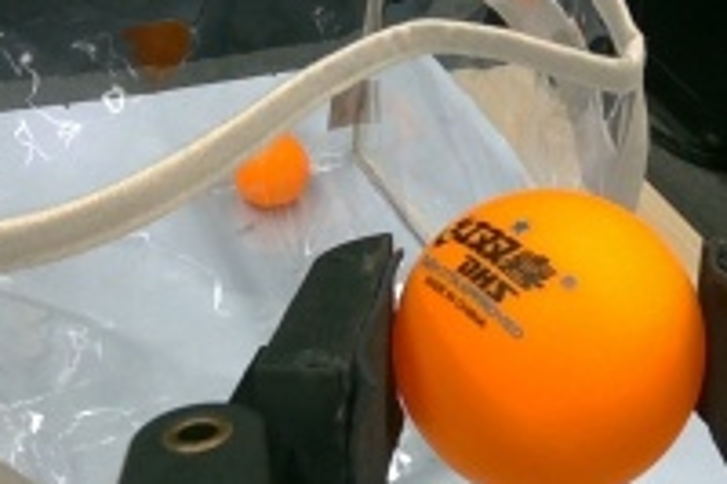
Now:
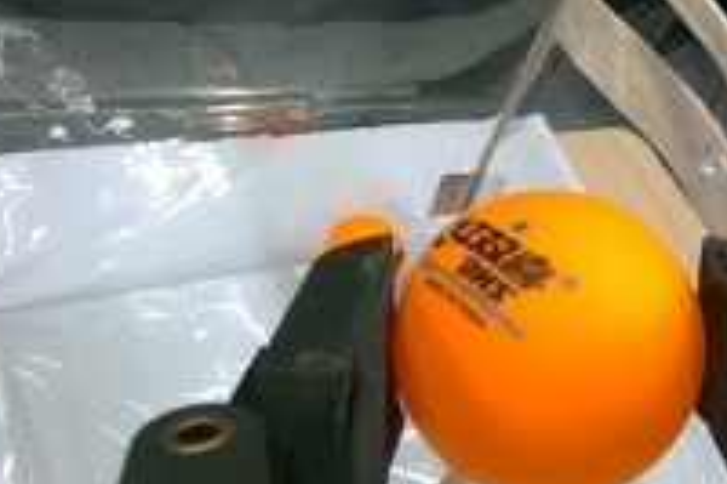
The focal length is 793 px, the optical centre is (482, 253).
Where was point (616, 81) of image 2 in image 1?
out of view
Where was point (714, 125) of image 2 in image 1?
out of view
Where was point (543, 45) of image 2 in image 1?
out of view
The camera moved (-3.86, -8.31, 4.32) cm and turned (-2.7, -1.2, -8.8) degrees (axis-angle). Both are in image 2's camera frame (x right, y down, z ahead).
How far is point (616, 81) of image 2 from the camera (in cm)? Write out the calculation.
Match in image 1: out of view, so can't triangulate
Estimated depth ≈ 28.8 cm
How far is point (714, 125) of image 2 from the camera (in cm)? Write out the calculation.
Match in image 1: out of view, so can't triangulate
Estimated depth ≈ 25.5 cm
